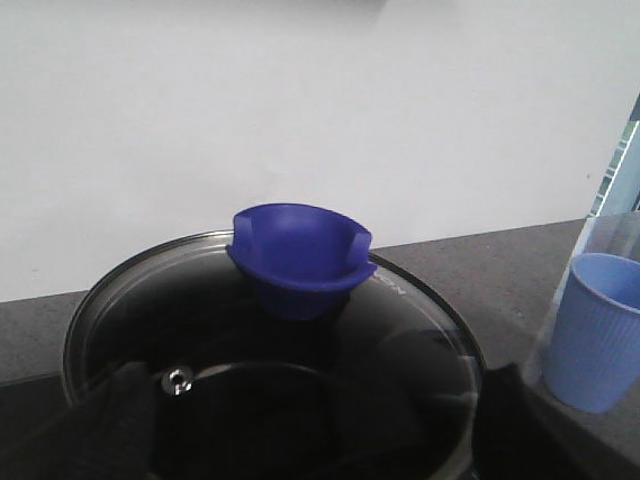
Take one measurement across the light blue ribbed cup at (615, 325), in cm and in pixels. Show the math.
Actual size ≈ 12.0 cm
Endpoints: (592, 411), (634, 261)
Size in the image = √((634 - 592)² + (411 - 261)²) = 156 px
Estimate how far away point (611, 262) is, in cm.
43.7
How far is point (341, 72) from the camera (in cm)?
47.6
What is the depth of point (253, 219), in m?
0.22
